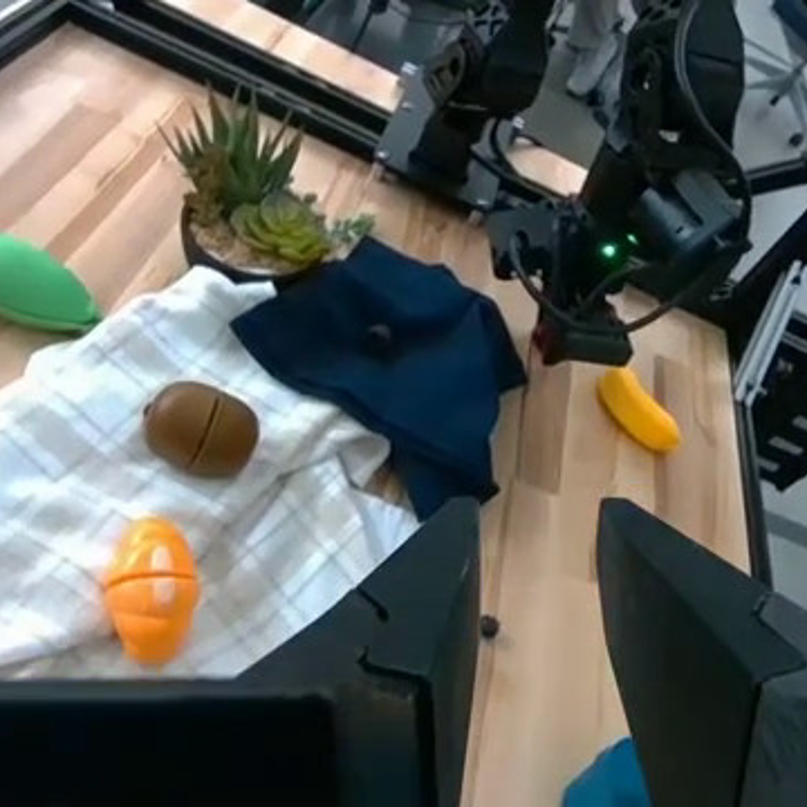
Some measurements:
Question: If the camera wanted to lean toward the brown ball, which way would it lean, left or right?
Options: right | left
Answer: left

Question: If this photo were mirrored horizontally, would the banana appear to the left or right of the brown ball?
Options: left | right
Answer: left

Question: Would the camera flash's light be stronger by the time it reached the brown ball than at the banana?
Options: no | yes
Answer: yes

